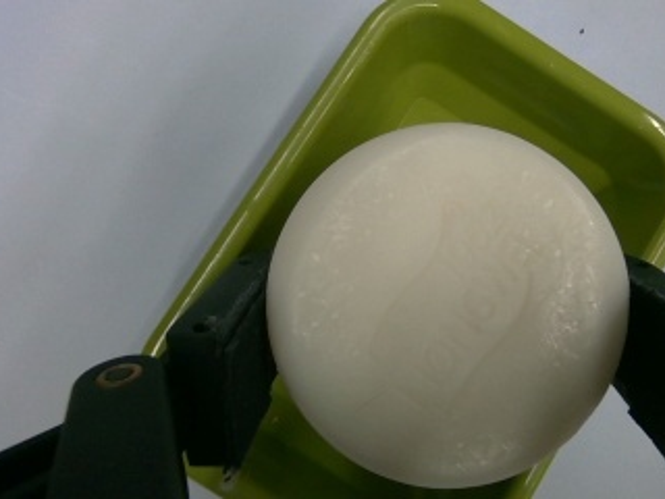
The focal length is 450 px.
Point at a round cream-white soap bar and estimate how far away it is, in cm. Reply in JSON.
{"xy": [449, 287], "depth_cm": 7.2}
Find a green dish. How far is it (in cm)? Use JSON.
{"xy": [441, 63], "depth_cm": 12.7}
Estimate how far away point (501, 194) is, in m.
0.074
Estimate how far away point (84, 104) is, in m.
0.138
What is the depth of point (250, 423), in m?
0.075
